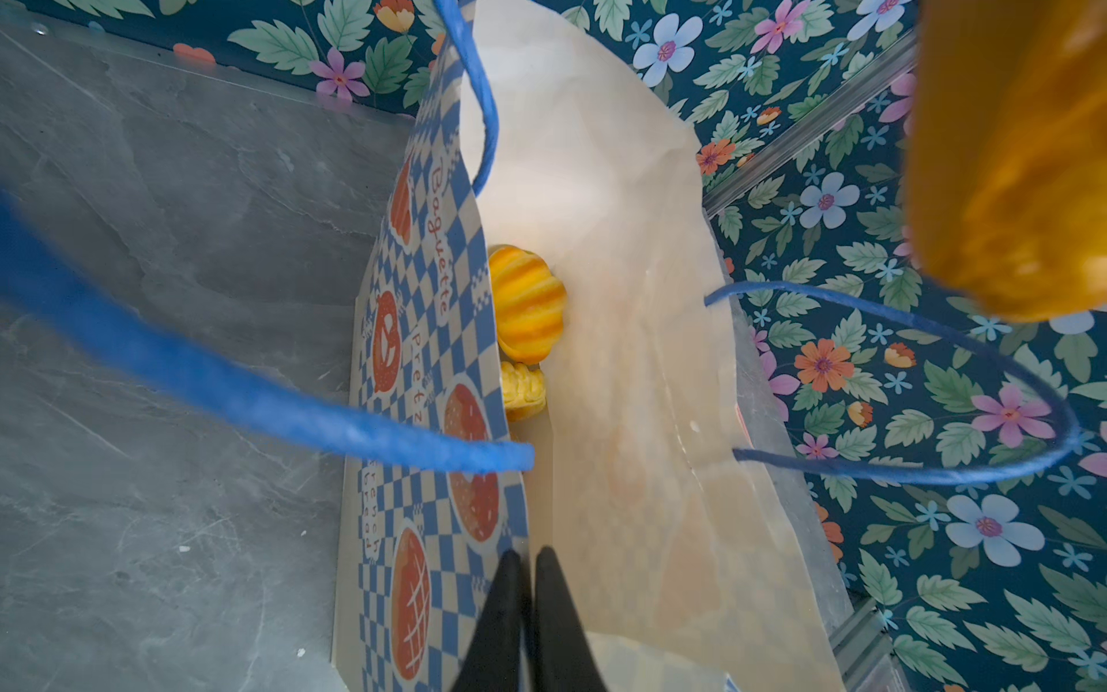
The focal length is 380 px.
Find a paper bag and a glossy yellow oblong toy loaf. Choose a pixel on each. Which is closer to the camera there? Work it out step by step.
Paper bag: at (617, 145), depth ≈ 23.5 cm
Glossy yellow oblong toy loaf: at (528, 292), depth ≈ 30.1 cm
Comparison: 23.5 < 30.1
Closer to the camera: paper bag
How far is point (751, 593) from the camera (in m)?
0.166
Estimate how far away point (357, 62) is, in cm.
42.9
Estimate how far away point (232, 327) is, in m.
0.315
